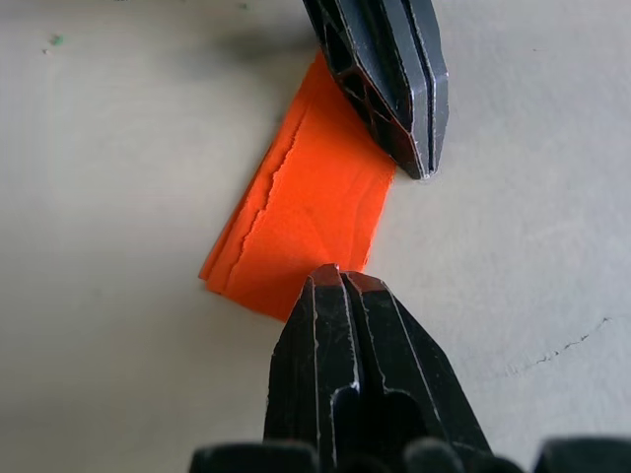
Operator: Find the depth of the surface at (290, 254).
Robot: Along the camera's viewing axis, the surface at (290, 254) is 4 inches out.
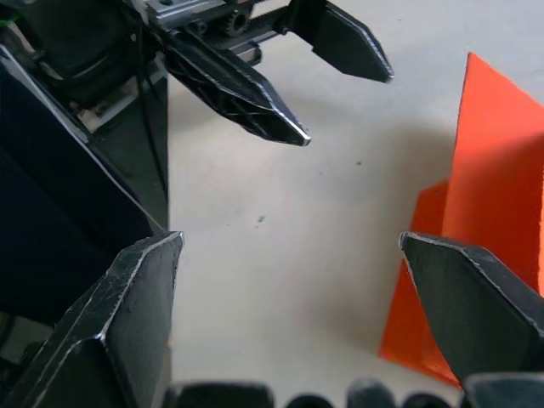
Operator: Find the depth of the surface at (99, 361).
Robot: Along the camera's viewing axis, the surface at (99, 361) is 2 inches out.
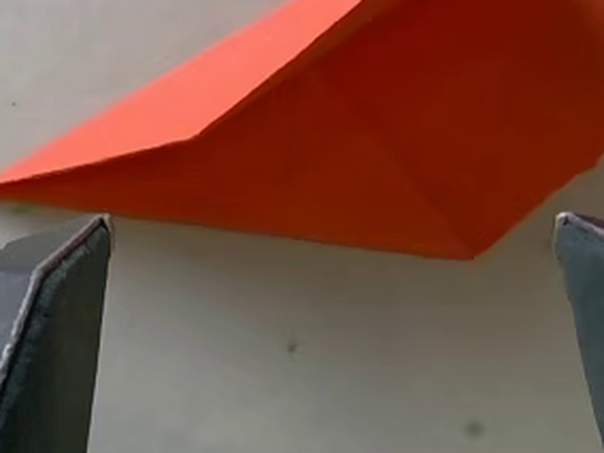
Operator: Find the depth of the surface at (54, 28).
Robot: Along the camera's viewing axis, the surface at (54, 28) is 7 inches out.
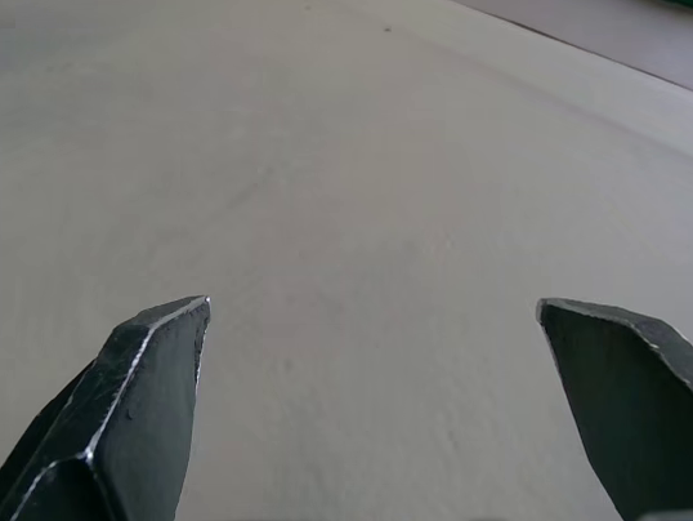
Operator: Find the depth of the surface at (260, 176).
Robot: Along the camera's viewing axis, the surface at (260, 176) is 8 inches out.
